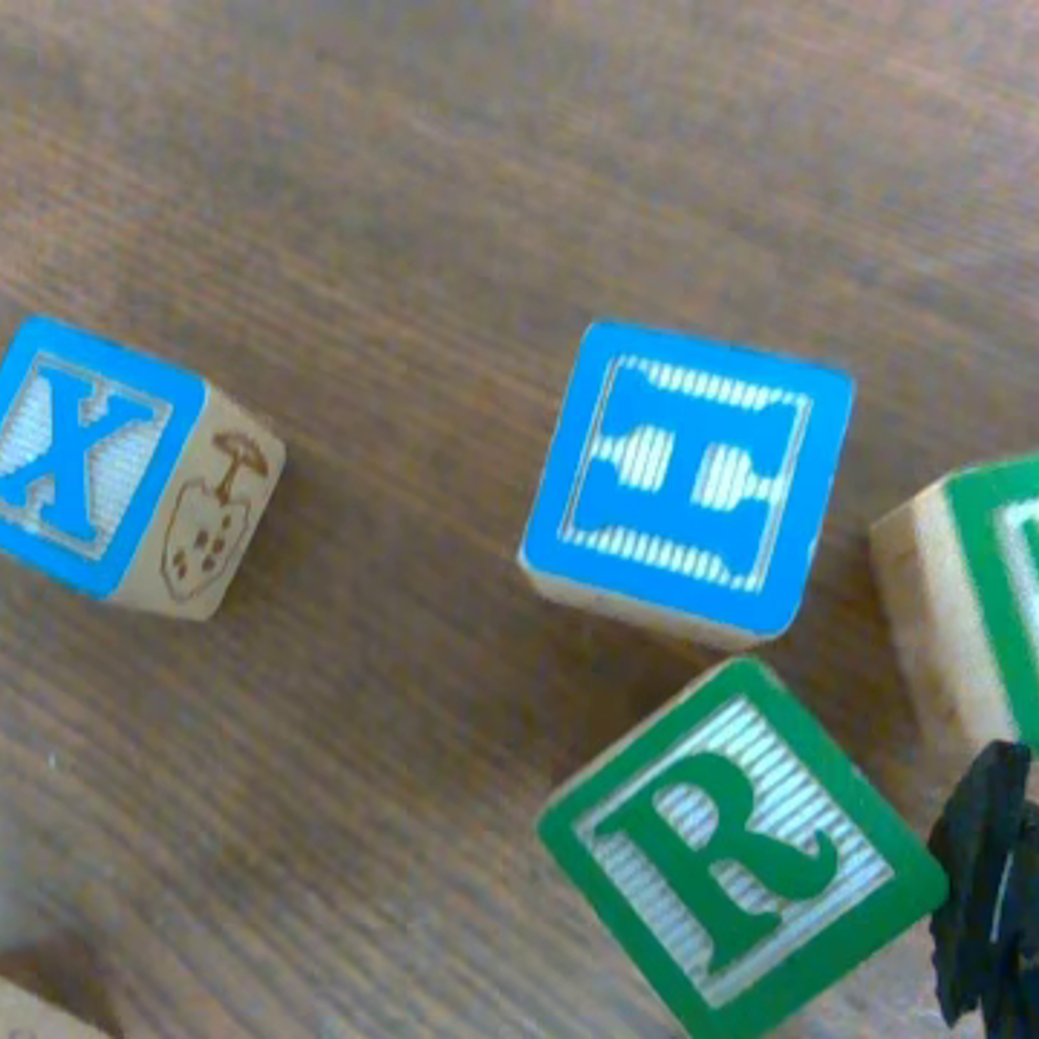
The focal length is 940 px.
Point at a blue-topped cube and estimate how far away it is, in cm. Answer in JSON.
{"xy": [673, 532], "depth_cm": 10.1}
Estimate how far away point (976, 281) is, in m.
0.13
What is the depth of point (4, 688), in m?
0.15
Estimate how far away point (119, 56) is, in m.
0.17
